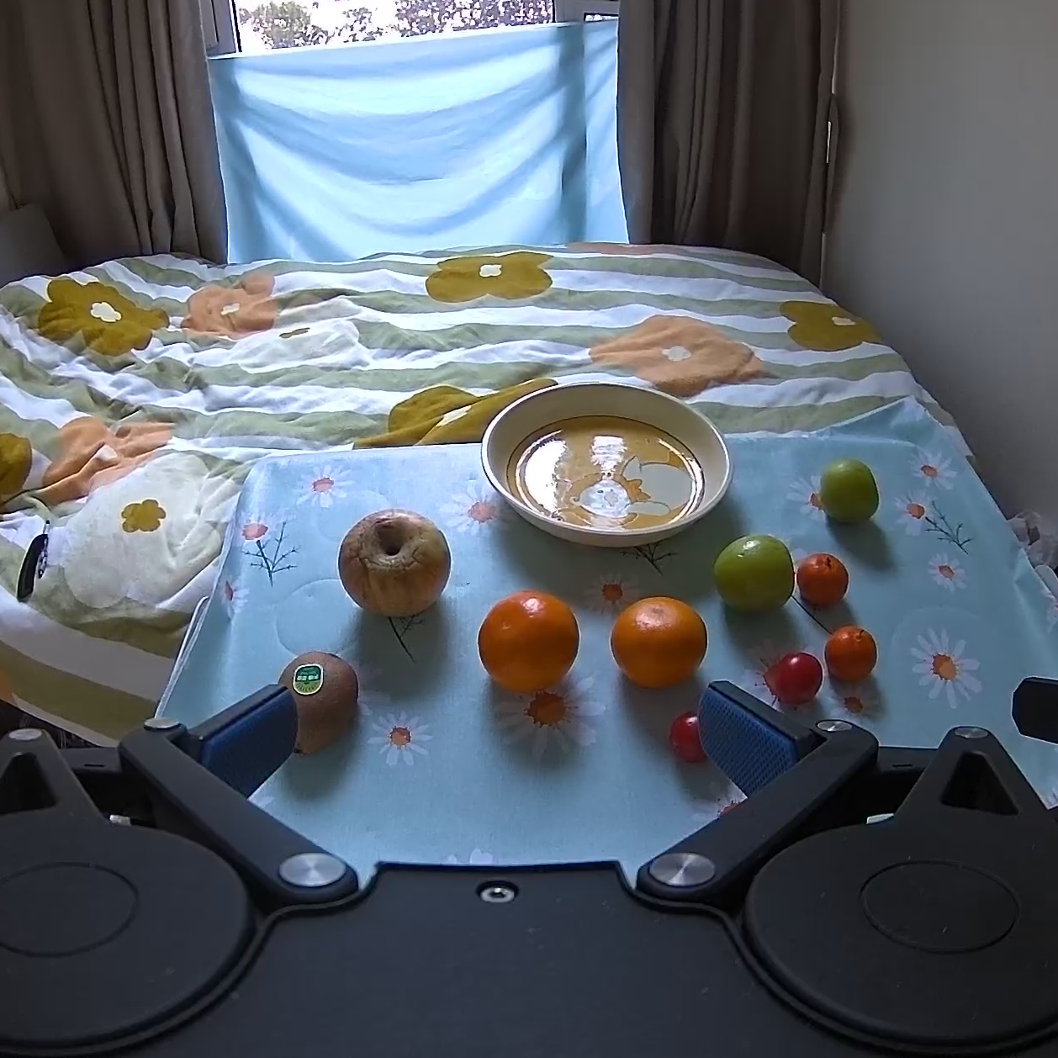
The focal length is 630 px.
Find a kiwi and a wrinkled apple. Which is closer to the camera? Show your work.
Kiwi: at (323, 701), depth ~ 34.3 cm
Wrinkled apple: at (394, 563), depth ~ 38.6 cm
Depths: 34.3 < 38.6
Closer: kiwi
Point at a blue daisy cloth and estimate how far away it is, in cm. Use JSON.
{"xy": [441, 790], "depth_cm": 33.6}
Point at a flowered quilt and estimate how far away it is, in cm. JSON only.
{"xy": [340, 361], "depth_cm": 105.3}
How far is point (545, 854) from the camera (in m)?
0.306
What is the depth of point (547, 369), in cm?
98.8
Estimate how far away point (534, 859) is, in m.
0.304
